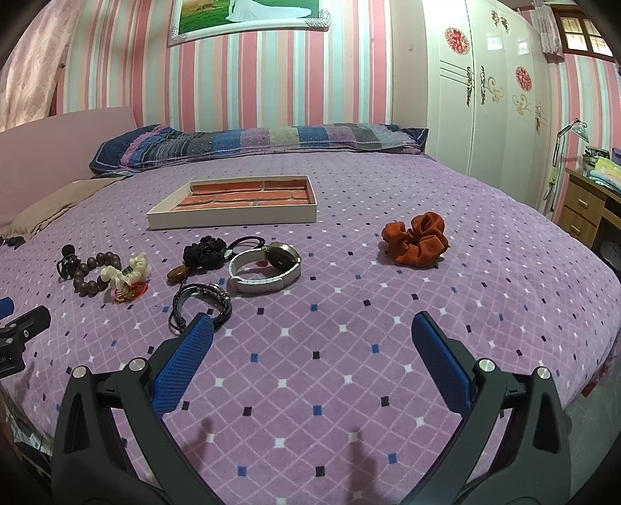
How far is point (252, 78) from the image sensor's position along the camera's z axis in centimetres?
152.1

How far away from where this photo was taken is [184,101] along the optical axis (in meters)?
1.533

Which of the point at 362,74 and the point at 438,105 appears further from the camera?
the point at 362,74

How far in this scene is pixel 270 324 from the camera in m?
0.215

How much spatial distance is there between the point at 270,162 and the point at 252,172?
219 mm

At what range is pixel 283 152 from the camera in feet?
3.997

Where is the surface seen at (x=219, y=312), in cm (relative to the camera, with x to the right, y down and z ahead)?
(-9.2, 6.6, 22.5)

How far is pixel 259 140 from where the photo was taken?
121.2cm

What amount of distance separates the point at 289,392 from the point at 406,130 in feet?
5.629

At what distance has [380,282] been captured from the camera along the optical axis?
26.2cm

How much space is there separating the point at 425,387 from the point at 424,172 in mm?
888

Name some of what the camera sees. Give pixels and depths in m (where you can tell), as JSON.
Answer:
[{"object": "orange scrunchie", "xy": [417, 239], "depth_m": 0.300}, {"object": "white-strap watch", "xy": [266, 268], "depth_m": 0.292}, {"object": "wooden desk", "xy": [586, 210]}, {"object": "white wardrobe", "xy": [493, 97]}, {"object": "black braided bracelet", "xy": [202, 305]}]

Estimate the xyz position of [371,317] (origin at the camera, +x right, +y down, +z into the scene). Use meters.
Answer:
(0.058, 0.067, 0.217)

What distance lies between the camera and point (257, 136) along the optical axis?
121.8cm

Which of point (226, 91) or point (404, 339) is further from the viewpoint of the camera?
point (226, 91)

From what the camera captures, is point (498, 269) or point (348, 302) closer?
point (348, 302)

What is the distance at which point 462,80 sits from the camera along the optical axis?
107.0cm

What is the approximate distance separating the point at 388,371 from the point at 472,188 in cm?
79.2
